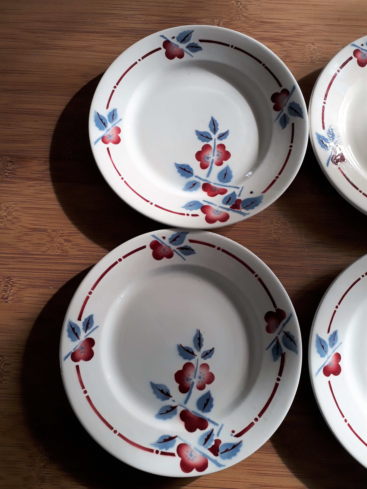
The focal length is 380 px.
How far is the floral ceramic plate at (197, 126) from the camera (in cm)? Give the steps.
Endpoints: (88, 126), (307, 126)
Real span ≈ 20.5 cm
Span in the image = 307 − 88 = 219 px
Depth = focal length × real span / span in the image = 380 × 20.5 / 219 = 35.6 cm
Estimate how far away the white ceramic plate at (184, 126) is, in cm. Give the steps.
Endpoints: (88, 126), (307, 126)
Real span ≈ 20.4 cm
Span in the image = 307 − 88 = 219 px
Depth = focal length × real span / span in the image = 380 × 20.4 / 219 = 35.4 cm
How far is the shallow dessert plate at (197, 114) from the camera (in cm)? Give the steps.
Endpoints: (88, 126), (307, 126)
Real span ≈ 20.4 cm
Span in the image = 307 − 88 = 219 px
Depth = focal length × real span / span in the image = 380 × 20.4 / 219 = 35.4 cm
